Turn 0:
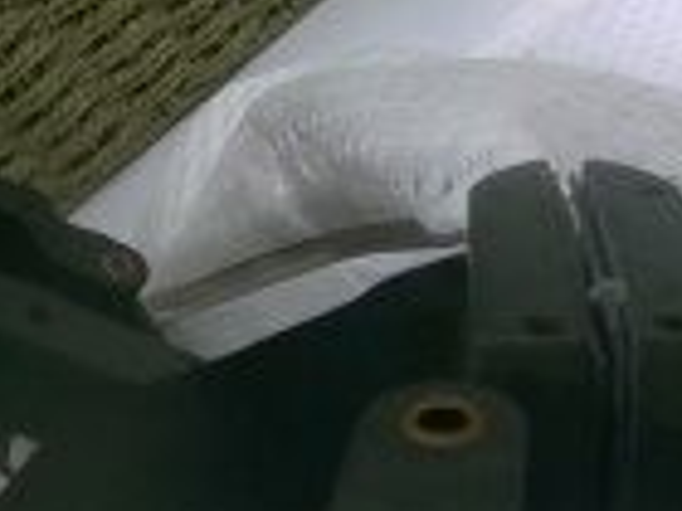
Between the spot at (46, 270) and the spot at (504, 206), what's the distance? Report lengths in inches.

3.3 in.

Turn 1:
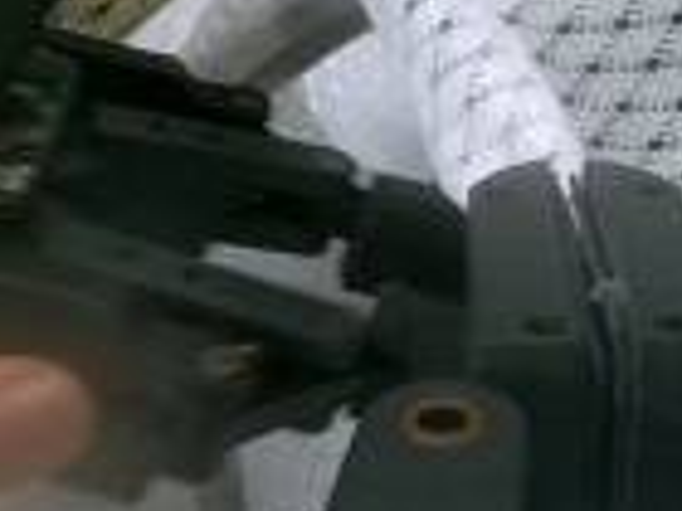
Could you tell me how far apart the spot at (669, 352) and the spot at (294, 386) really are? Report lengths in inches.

3.4 in.

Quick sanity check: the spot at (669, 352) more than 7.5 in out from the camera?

No.

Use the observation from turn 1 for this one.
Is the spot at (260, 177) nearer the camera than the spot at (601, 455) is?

No.

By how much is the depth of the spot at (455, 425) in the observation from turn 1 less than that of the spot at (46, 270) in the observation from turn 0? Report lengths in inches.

3.4 in.

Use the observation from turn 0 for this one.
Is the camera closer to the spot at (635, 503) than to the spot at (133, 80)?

Yes.

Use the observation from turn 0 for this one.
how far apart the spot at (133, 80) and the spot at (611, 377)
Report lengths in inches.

10.4 in.

